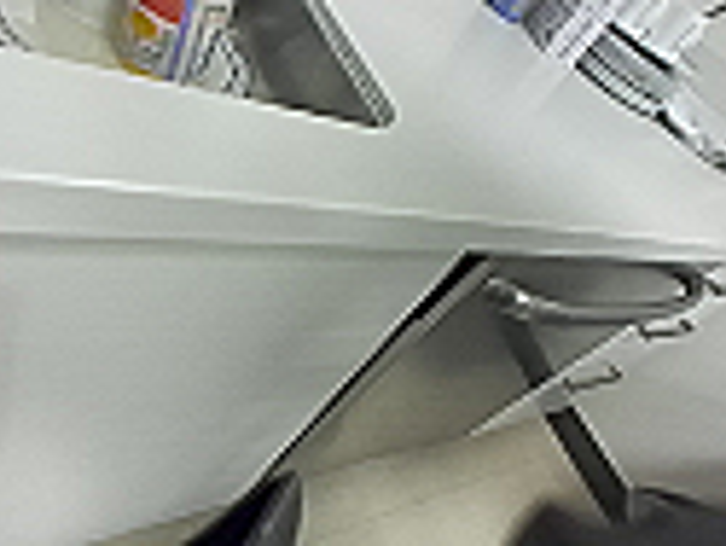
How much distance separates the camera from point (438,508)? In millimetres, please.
That's 1336 millimetres.
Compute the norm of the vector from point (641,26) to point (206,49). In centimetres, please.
Looks like 90.5 centimetres.
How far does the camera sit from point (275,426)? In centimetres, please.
That's 77.8 centimetres.
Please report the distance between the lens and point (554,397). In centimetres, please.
Estimated at 144.9 centimetres.
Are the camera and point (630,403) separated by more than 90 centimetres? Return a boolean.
true
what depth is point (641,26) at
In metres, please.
Close to 1.033 metres.
